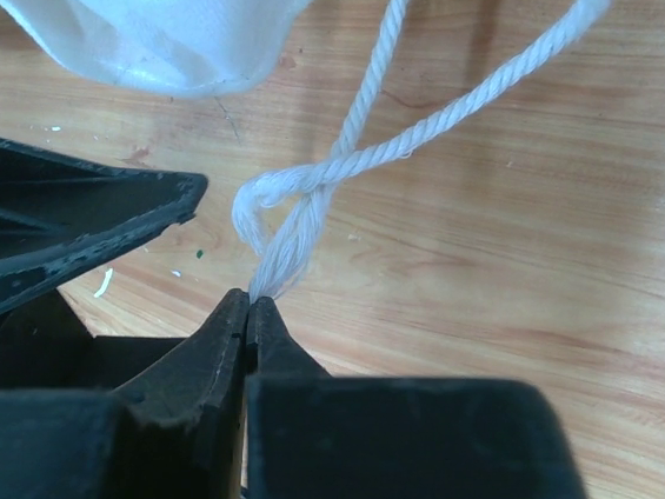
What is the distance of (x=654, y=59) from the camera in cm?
17.1

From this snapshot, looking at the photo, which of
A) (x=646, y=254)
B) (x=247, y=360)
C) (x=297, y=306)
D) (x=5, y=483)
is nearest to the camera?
(x=5, y=483)

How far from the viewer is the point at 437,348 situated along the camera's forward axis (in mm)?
234

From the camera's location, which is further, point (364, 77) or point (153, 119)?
point (153, 119)

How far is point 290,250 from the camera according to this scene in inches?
5.64

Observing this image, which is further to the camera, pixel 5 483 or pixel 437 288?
pixel 437 288

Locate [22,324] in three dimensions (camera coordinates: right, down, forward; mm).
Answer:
(-105, 26, 160)

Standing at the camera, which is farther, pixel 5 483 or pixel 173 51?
pixel 173 51

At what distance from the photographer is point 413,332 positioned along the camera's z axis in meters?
0.237

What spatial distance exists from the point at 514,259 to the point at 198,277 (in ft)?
0.554

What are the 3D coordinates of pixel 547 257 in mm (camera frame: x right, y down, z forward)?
(81, 3, 203)

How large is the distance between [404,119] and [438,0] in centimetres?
4.5

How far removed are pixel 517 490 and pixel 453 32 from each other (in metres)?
0.190

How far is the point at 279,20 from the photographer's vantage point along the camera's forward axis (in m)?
0.132

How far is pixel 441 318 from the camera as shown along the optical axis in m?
0.229

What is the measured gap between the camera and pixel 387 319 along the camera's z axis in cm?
24.1

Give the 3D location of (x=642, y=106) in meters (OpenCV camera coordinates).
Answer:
(0.100, -0.047, 0.176)

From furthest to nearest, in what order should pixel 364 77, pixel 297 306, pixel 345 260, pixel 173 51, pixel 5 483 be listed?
pixel 297 306, pixel 345 260, pixel 364 77, pixel 173 51, pixel 5 483

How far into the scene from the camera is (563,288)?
8.03 inches

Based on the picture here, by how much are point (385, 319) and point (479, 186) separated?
0.247ft

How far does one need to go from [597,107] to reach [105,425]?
19.1cm

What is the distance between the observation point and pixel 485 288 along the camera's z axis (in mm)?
217
